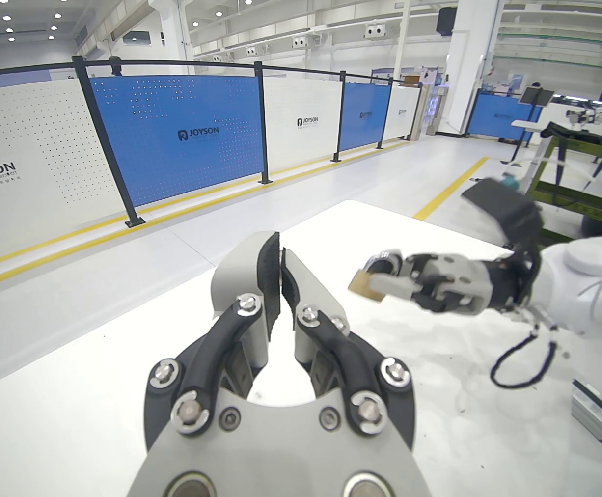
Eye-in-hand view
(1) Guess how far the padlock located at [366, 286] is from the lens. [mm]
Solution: 298 mm
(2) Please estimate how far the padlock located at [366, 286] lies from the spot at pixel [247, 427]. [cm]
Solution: 25.8 cm
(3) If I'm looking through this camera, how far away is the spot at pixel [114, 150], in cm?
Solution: 160.3 cm
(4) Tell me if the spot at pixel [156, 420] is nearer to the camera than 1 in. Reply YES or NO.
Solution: NO
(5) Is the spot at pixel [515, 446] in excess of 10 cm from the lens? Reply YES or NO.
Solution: YES
